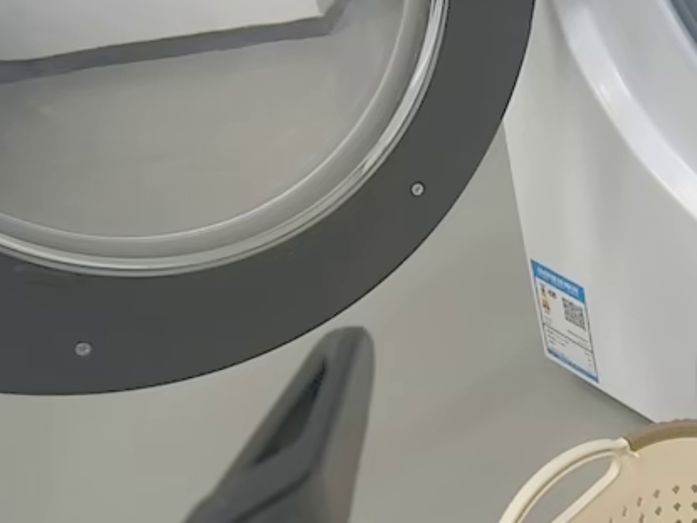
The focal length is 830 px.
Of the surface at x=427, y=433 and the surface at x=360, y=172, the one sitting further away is the surface at x=427, y=433.
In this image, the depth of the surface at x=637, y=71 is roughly 47cm.
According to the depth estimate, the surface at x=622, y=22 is 46cm from the camera.
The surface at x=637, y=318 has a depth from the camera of 56cm.
